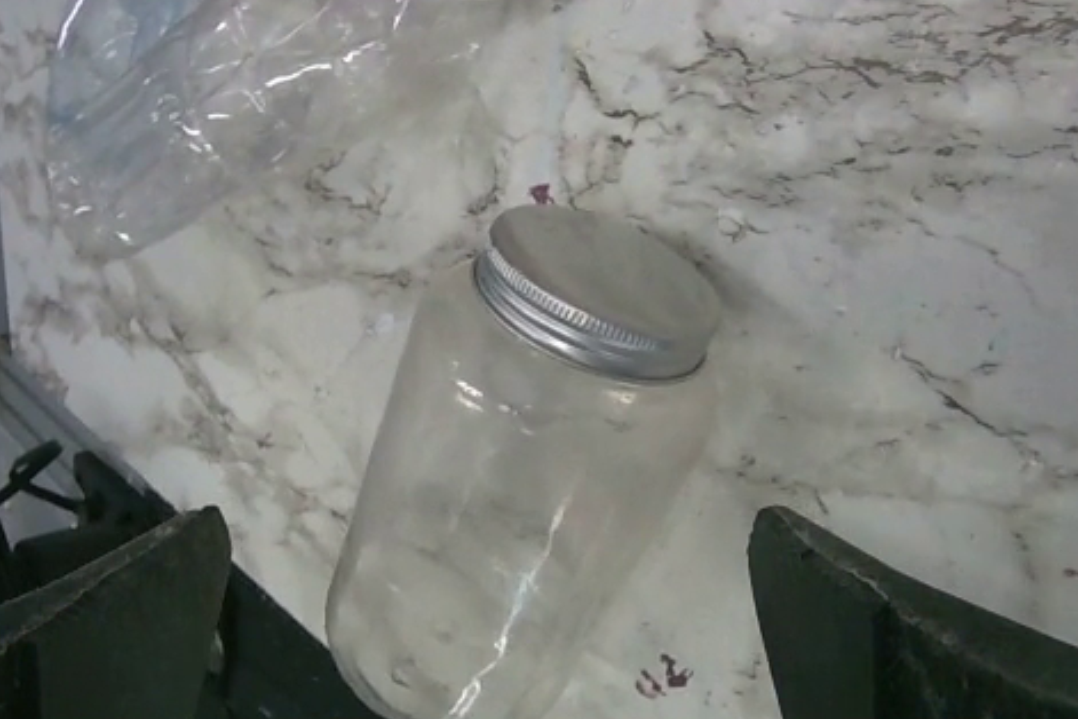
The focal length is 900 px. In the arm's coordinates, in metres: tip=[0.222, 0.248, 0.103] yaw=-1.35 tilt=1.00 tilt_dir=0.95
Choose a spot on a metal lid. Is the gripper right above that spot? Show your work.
Metal lid: pixel (575, 280)
Spot straight below the gripper: (777, 440)
Error right in the image ≈ -0.016 m
Error up in the image ≈ 0.038 m
Image right, in the arm's axes = (cos(yaw), sin(yaw)) = (cos(-1.35), sin(-1.35)) = (0.219, -0.976)
Image up, in the arm's axes = (-sin(yaw), cos(yaw)) = (0.976, 0.219)
Move = error right × image right + error up × image up = -0.016 × (0.219, -0.976) + 0.038 × (0.976, 0.219) = (0.034, 0.024) m
Target = tip + move = (0.222, 0.248) + (0.034, 0.024) = (0.256, 0.272) m
Distance to move = √(0.034² + 0.024²) = 0.042 m
Lined up (within 0.02 m)? 0.042 ≥ 0.02, so no
